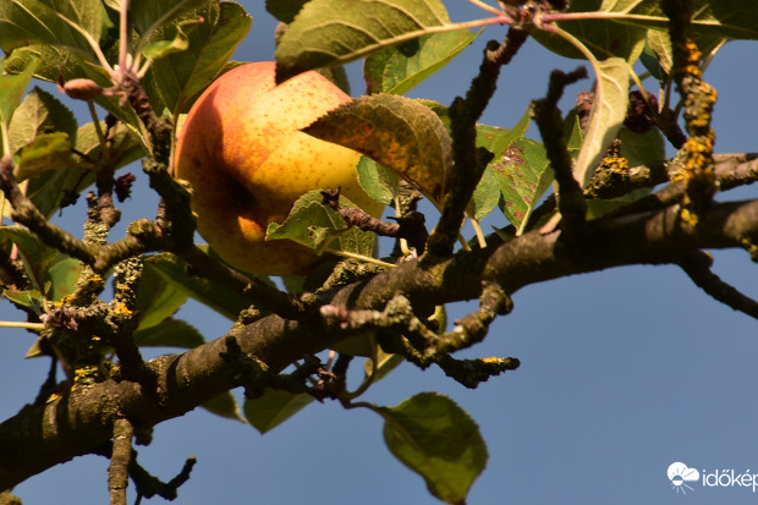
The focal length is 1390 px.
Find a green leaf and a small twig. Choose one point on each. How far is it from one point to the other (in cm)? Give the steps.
Green leaf: at (360, 20), depth ≈ 41.3 cm
Small twig: at (468, 140), depth ≈ 41.6 cm
Difference across the image ≈ 4.8 cm
Depth difference = 41.6 - 41.3 = 0.3 cm
Straight-line distance = √(difference across the image² + depth difference²) = √(4.8² + 0.3²) = 4.8 cm
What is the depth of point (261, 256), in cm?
56.6
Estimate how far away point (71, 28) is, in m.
0.485
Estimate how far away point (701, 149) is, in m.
0.367
